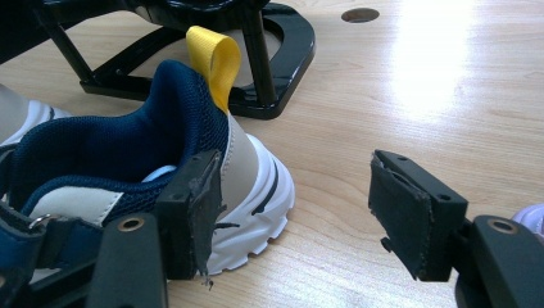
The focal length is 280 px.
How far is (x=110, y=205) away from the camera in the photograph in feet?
0.338

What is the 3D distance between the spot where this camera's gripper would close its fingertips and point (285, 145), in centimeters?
11.7

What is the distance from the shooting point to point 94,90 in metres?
0.337

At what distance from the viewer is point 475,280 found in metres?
0.060

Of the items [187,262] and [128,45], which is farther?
[128,45]

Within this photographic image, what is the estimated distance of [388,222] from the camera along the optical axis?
8.6 cm

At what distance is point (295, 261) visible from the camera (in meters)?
0.162

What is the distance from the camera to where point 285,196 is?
0.555 ft

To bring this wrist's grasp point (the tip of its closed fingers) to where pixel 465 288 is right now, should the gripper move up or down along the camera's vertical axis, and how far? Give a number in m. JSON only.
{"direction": "down", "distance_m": 0.024}

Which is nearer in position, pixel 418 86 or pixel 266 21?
pixel 418 86

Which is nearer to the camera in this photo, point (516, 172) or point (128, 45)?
point (516, 172)

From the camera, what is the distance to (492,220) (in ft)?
0.208

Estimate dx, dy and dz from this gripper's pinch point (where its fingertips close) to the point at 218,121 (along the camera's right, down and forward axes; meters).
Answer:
(-0.033, -0.021, 0.017)

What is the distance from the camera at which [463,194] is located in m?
0.174

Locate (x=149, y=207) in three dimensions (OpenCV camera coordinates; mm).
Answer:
(-48, 21, 110)

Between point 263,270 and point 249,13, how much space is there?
0.167m

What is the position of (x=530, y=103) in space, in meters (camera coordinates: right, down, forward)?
(0.205, -0.040, 0.219)

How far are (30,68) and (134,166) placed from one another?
42.7 cm

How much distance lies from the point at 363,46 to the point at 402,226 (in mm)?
286

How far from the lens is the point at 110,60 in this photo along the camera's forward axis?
1.221ft

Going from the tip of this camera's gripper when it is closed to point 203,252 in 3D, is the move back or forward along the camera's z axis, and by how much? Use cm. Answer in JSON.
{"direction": "back", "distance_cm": 3.4}

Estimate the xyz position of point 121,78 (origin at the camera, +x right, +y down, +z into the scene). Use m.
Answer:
(-0.180, -0.089, 0.333)

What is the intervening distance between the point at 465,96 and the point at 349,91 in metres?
0.096

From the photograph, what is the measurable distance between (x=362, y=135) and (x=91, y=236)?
190 mm

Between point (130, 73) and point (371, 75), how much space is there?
0.298 m

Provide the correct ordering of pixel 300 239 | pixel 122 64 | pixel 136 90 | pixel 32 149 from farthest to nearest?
1. pixel 122 64
2. pixel 136 90
3. pixel 300 239
4. pixel 32 149

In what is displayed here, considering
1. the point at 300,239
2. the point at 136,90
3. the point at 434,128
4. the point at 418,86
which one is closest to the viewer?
the point at 300,239
